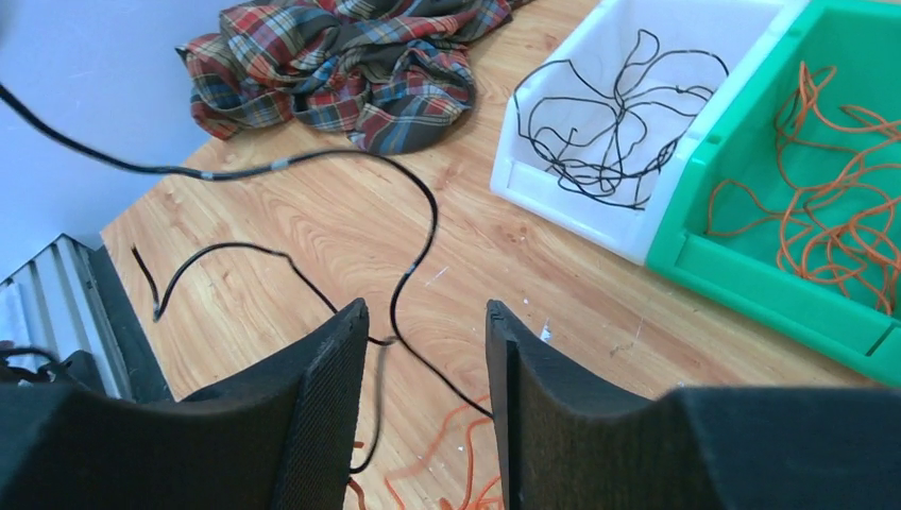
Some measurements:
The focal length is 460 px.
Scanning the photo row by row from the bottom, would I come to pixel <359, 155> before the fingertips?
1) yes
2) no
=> 2) no
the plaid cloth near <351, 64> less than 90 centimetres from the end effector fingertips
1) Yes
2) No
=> 1) Yes
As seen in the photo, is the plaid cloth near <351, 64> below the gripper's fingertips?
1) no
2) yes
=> 1) no
